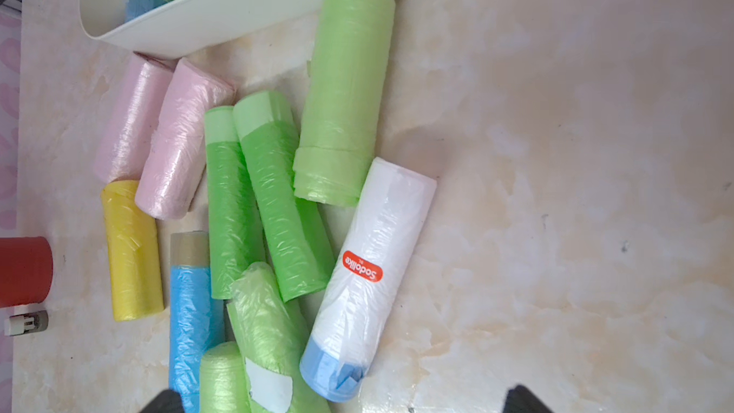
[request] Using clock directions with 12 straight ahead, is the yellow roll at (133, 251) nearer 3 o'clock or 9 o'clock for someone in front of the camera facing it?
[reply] 3 o'clock
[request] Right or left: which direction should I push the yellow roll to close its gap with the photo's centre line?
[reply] right
